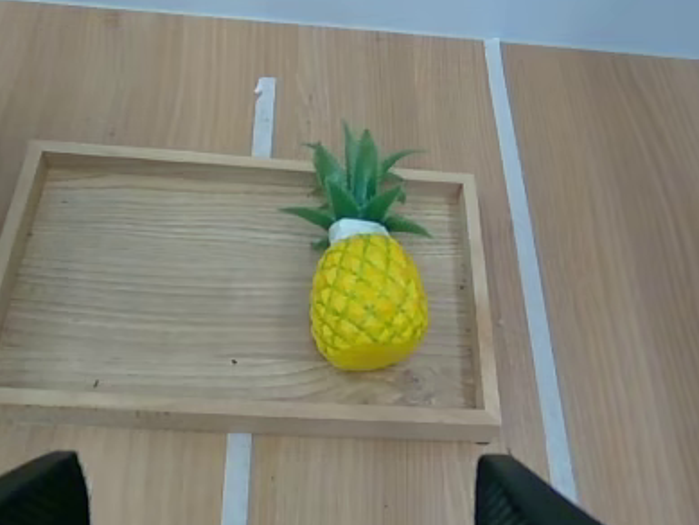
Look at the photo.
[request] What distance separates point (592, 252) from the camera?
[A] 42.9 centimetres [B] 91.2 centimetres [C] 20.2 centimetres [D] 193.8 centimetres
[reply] [A]
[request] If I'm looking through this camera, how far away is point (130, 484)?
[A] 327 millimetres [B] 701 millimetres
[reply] [A]
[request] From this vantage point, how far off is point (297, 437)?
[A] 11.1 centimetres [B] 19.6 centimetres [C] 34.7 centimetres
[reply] [C]
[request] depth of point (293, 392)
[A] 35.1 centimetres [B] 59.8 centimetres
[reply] [A]
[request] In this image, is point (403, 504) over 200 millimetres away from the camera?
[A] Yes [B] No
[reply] [A]
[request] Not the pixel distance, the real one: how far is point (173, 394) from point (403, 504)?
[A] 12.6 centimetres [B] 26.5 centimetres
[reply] [A]
